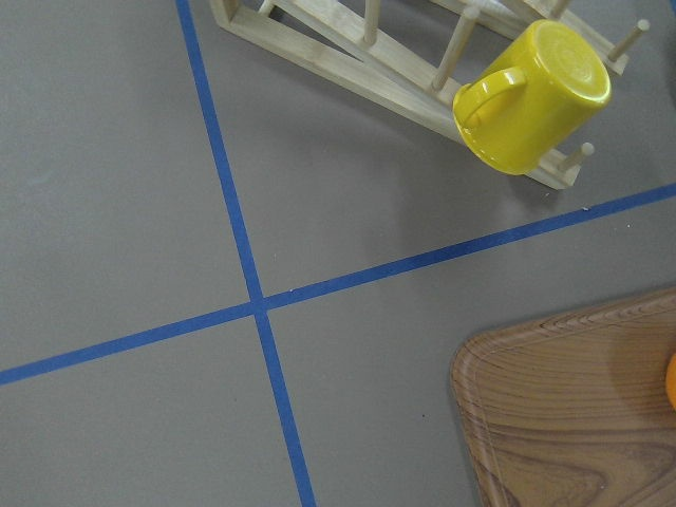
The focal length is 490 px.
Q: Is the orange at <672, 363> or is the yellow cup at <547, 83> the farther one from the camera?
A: orange
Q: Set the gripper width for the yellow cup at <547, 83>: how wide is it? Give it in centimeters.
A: 6.4
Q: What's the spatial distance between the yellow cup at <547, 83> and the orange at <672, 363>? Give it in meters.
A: 0.220
